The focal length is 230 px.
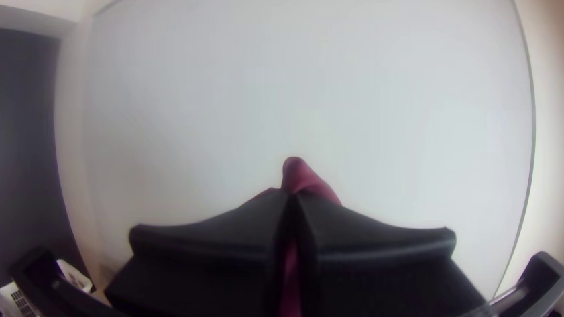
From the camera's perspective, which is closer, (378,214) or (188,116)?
(378,214)

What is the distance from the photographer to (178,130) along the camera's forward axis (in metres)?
0.64

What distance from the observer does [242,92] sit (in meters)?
0.58

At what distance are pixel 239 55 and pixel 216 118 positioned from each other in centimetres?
18.2

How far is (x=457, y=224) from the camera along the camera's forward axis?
0.50 meters

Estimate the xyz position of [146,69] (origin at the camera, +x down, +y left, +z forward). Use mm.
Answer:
(-288, 466, 642)

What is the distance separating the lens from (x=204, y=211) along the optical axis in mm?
663

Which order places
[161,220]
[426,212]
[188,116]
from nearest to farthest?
[426,212] → [188,116] → [161,220]

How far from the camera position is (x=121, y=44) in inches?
25.99

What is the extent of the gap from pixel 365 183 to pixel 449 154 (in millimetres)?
243

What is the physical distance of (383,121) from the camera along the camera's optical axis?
1.678 feet

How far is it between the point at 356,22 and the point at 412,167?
395mm

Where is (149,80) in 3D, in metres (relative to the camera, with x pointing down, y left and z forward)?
(-0.245, 0.444, 0.644)

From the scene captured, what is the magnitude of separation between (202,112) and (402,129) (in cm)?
53.0

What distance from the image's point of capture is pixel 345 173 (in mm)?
552

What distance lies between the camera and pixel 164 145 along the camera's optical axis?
2.176ft

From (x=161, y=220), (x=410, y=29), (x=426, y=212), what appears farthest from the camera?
(x=161, y=220)

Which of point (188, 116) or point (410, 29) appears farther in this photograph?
point (188, 116)

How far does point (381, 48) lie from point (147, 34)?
29.93 inches

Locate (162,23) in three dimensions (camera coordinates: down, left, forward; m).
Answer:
(-0.439, 0.413, 0.602)

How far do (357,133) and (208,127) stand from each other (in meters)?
0.39

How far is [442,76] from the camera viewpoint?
1.486 ft

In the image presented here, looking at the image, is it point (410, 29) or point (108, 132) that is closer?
point (410, 29)
